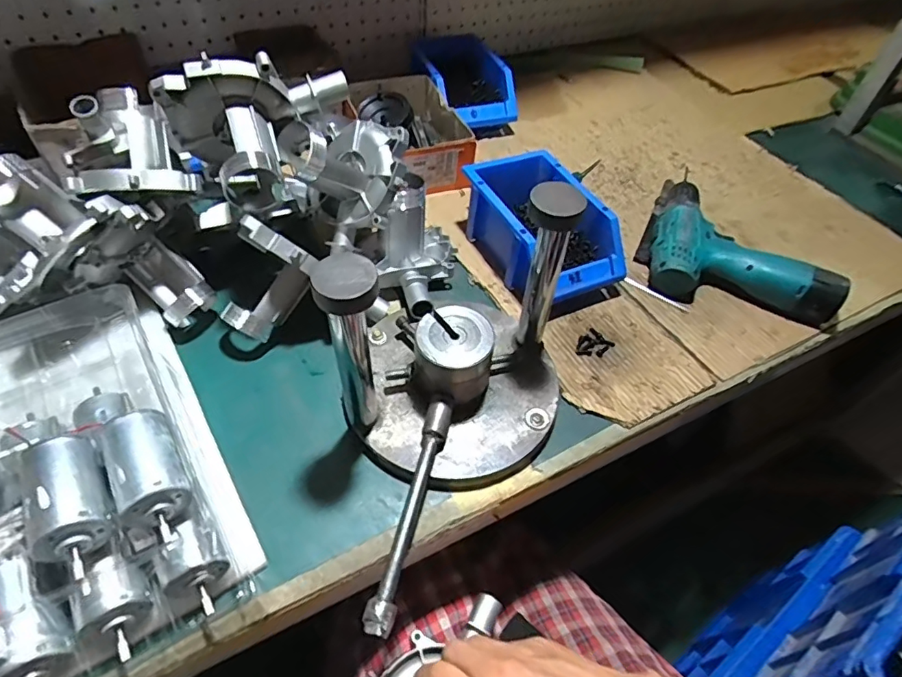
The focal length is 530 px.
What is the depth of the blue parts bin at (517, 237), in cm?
56.2
